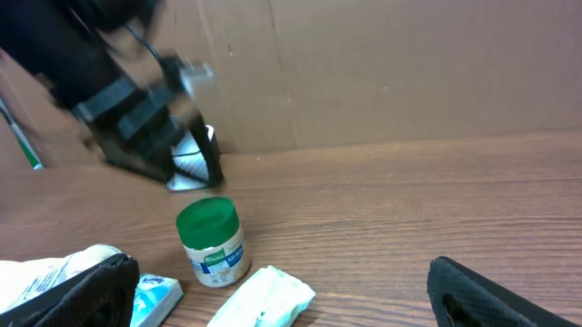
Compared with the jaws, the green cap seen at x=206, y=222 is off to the left.
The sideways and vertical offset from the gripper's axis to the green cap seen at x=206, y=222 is 8.7 centimeters left and 11.6 centimeters down.
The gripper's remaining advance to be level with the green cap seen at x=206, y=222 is 18.4 centimeters.
